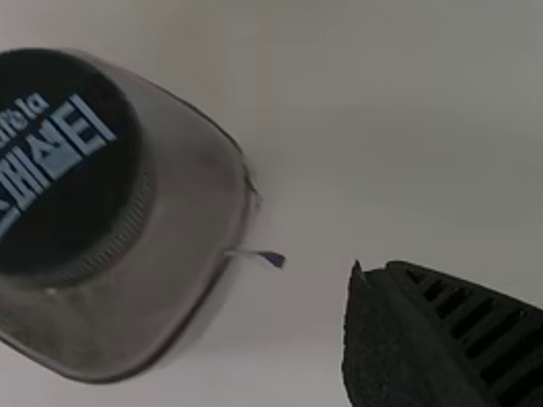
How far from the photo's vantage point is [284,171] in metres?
0.30

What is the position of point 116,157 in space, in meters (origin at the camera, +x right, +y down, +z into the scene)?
(-0.025, -0.007, 0.126)

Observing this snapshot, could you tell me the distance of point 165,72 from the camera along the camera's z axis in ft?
0.99

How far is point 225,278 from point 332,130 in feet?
0.22

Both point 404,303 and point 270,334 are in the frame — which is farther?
point 270,334

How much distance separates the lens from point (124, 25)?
30.4 centimetres

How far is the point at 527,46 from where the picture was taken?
0.31m

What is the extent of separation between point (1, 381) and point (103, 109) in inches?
7.18

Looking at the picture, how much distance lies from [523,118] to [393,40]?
5.3 centimetres

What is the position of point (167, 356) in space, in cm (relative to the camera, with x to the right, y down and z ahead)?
(-3.7, 5.4, 28.1)

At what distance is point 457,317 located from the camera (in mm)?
103

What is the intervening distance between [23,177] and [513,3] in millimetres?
235

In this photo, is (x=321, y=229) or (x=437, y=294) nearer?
(x=437, y=294)

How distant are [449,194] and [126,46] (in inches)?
5.06

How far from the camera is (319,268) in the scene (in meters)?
0.29

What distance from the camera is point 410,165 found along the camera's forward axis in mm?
299

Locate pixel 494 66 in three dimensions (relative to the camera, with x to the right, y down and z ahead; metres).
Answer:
(0.078, -0.048, 0.307)

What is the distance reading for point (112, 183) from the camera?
12.6 centimetres

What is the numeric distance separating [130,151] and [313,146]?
17.6 centimetres

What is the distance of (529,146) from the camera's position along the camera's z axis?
0.990ft

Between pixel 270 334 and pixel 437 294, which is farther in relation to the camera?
pixel 270 334
